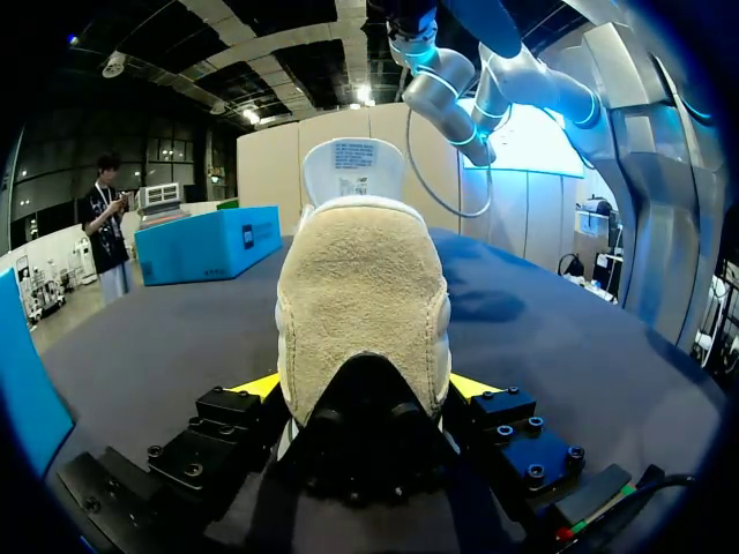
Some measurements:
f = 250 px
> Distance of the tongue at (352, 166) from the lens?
0.171 m or so.
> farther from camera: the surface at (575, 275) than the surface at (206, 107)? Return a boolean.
false
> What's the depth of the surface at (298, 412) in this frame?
About 0.077 m from the camera.
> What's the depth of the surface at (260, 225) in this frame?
Depth: 0.590 m.
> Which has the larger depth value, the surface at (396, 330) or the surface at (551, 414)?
the surface at (551, 414)
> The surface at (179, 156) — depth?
Maybe 4.531 m.
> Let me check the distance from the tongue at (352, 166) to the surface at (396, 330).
approx 0.140 m
